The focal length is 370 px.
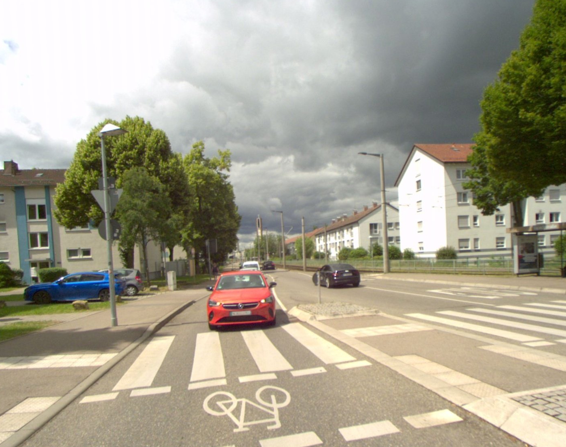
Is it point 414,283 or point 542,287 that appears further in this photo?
point 414,283

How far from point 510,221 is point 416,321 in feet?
137

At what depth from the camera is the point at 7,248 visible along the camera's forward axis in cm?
3403

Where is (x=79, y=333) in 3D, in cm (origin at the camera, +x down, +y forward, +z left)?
(287, 933, 525)

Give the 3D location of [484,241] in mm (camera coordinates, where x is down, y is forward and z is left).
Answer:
(2252, 42707, -23760)

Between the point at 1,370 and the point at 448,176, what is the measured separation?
44.6m

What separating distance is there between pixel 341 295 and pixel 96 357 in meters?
11.5

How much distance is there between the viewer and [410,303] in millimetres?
12453

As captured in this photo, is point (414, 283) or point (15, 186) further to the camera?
point (15, 186)

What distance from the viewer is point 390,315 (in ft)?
33.7

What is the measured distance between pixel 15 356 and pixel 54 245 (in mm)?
31697

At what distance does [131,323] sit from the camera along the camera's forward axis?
36.1ft

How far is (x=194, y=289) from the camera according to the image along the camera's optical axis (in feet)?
82.8

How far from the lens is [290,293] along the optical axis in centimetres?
1987

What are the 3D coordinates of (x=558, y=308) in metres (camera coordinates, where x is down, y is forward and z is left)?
(2.43, 10.07, -7.89)

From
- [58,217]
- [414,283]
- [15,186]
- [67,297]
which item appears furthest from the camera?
[15,186]

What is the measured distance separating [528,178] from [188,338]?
16388 millimetres

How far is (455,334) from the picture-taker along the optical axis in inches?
291

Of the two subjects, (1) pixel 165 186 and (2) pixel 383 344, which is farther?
(1) pixel 165 186

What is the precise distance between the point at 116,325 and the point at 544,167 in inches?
706

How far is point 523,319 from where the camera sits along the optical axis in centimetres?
877

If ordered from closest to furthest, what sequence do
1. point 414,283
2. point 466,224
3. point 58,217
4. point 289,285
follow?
point 414,283
point 289,285
point 58,217
point 466,224

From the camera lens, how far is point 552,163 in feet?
52.0
